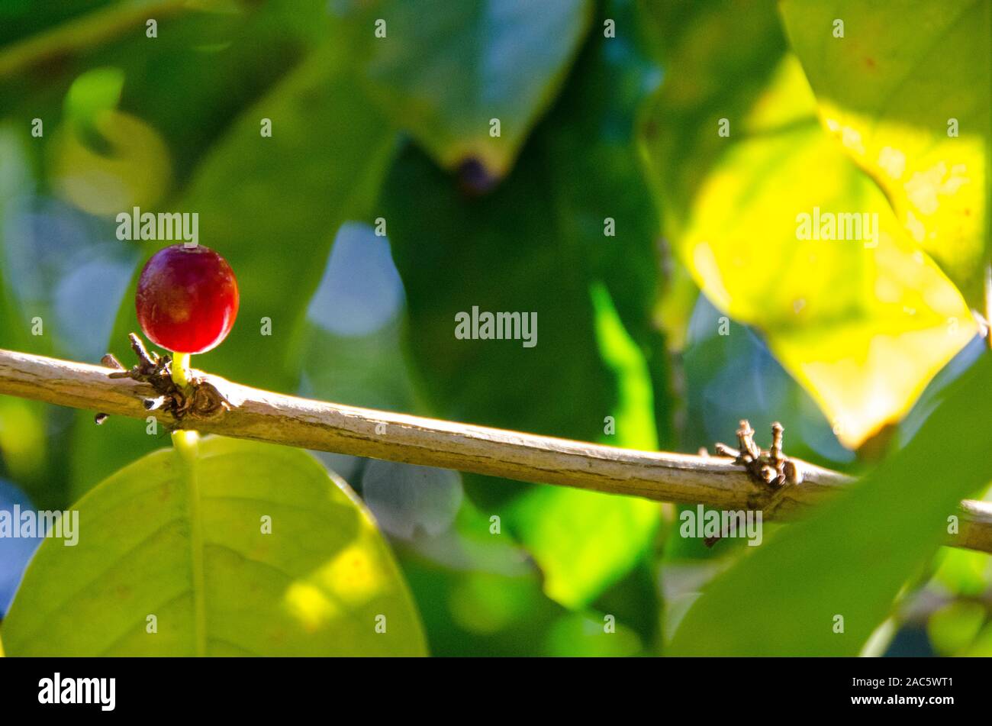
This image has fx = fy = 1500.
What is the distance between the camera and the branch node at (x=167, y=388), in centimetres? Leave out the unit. 18.3
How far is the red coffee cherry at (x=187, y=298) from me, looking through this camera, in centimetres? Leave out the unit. 19.0
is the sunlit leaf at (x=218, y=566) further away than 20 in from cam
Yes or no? no
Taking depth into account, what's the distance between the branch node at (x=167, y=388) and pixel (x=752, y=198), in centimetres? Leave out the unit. 11.5
